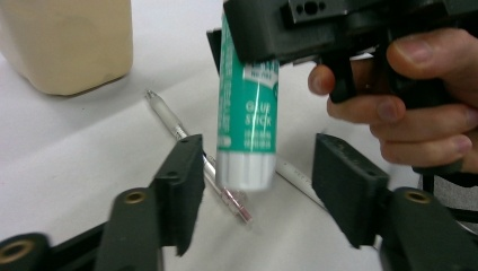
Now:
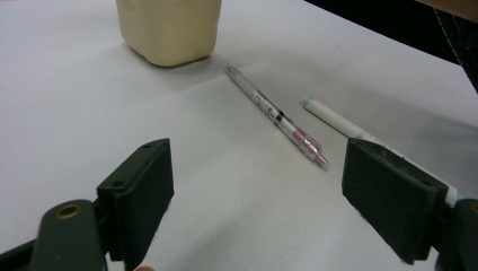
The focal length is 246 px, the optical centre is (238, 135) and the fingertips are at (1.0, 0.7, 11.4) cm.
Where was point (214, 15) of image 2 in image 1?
[125, 29]
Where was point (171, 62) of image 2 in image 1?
[71, 90]
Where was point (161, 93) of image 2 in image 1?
[55, 135]
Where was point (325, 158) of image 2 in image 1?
[248, 214]
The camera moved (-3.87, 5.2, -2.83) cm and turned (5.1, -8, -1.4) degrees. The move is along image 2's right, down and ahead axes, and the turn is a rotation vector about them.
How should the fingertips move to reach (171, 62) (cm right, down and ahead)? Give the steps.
In image 1: (71, 90)
Lens distortion: small
Corrected for the turn = (71, 90) rotated by (-5.1, 8, 1.4) degrees = (119, 112)
Shift in x = 119 − 171 = -52 px
Pixels from centre = 119 − 238 = -119 px
Depth = (focal length × move right − pixels from centre × move ahead) / shift = (246 × (-3.87) − (-119) × (-2.83)) / (-52) = (-952.02 − 336.77) / (-52) = -1288.79 / (-52) = 24.8 cm
Right of the camera = (x − centre x) × depth / focal length = (171 − 238) × 24.8 / 246 = -6.8 cm
Down from the camera = (y − centre y) × depth / focal length = (62 − 135) × 24.8 / 246 = -7.4 cm
From the fingertips = (right, down, depth) − fingertips = (-6.8, -7.4, 24.8) − (1.0, 0.7, 11.4) = (-7.8, -8.1, 13.4) cm
Would the fingertips close on that exact spot? no
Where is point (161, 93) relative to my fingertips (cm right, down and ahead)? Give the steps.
In image 1: (55, 135)
Lens distortion: small
Corrected for the turn = (55, 135) rotated by (-5.1, 8, 1.4) degrees = (103, 152)
Shift in y = 152 − 93 = 59 px
Pixels from centre = 152 − 135 = 17 px
Depth = (focal length × move down − pixels from centre × move ahead) / shift = (246 × 5.2 − 17 × (-2.83)) / 59 = (1279.2 − (-48.11)) / 59 = 1327.31 / 59 = 22.5 cm
Right of the camera = (x − centre x) × depth / focal length = (161 − 238) × 22.5 / 246 = -7.0 cm
Down from the camera = (y − centre y) × depth / focal length = (93 − 135) × 22.5 / 246 = -3.8 cm
From the fingertips = (right, down, depth) − fingertips = (-7.0, -3.8, 22.5) − (1.0, 0.7, 11.4) = (-8.0, -4.5, 11.1) cm
Would the fingertips close on that exact spot? no
